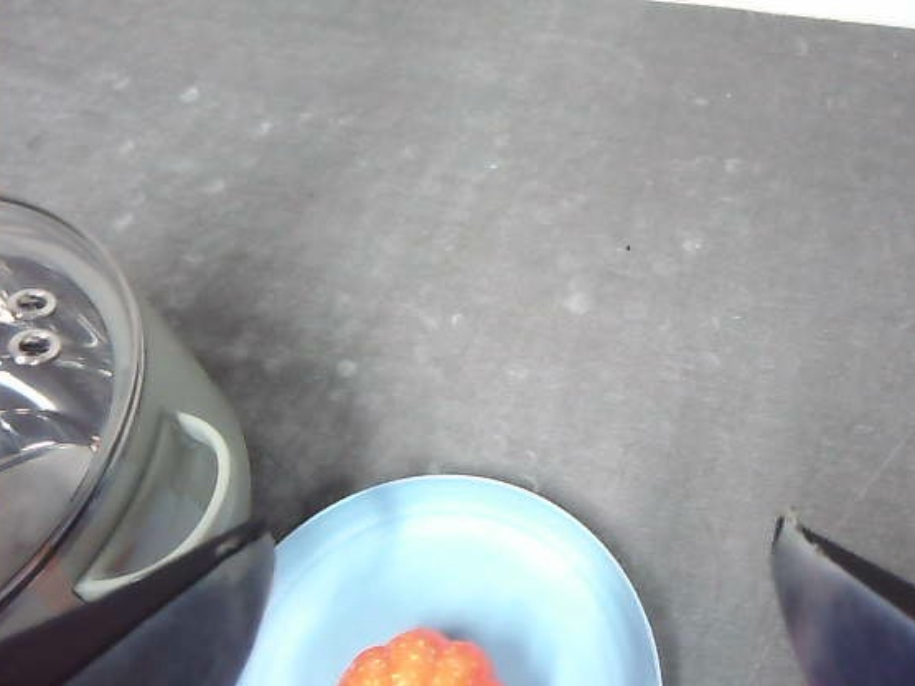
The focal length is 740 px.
Operator: If someone wants the gripper to touch the lid at pixel (61,325), which way, left or right, should they move it in the camera's view?
Robot: Left
Operator: Imagine wiping the image blank with a sideways stroke beginning at the right border. Does the lid at pixel (61,325) vanish ahead of the centre point?
Robot: No
